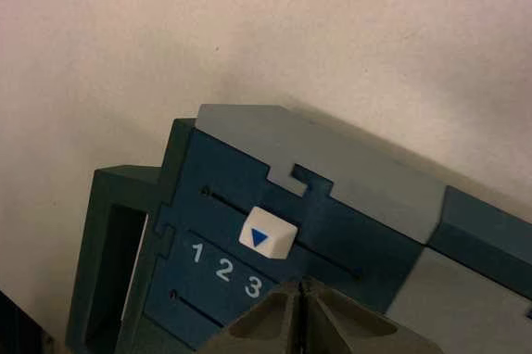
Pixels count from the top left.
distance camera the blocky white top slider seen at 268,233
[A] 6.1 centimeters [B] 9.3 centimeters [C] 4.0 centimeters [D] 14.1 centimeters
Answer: D
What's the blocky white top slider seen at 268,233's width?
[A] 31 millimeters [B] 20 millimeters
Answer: B
